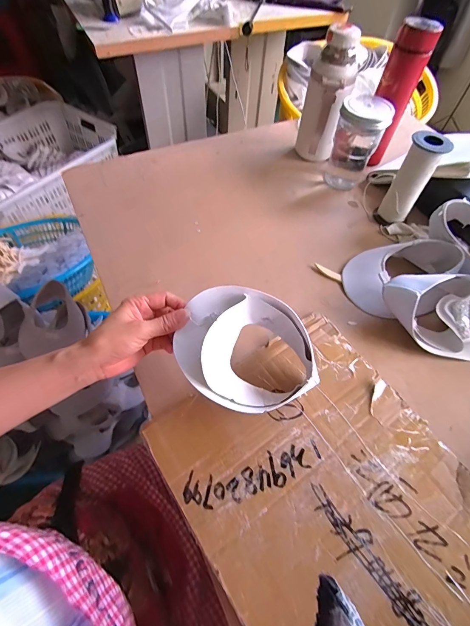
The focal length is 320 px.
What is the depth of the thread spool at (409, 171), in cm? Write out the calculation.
Edge pixels: (441, 133), (379, 223)
Physical span: about 17.8 cm
Apparent span = sqrt((441 - 379)^2 + (223 - 133)^2) = 109 px
Depth = focal length * physical span / apparent span = 320 * 17.8 / 109 = 52.3 cm
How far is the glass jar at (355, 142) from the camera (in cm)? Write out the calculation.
Edge pixels: (372, 95), (343, 190)
Physical span: about 18.2 cm
Apparent span = sqrt((372 - 343)^2 + (190 - 95)^2) = 99 px
Depth = focal length * physical span / apparent span = 320 * 18.2 / 99 = 58.8 cm
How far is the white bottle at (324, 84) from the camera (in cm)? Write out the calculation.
Edge pixels: (346, 23), (311, 161)
Physical span: about 26.2 cm
Apparent span = sqrt((346 - 311)^2 + (161 - 23)^2) = 142 px
Depth = focal length * physical span / apparent span = 320 * 26.2 / 142 = 59.0 cm
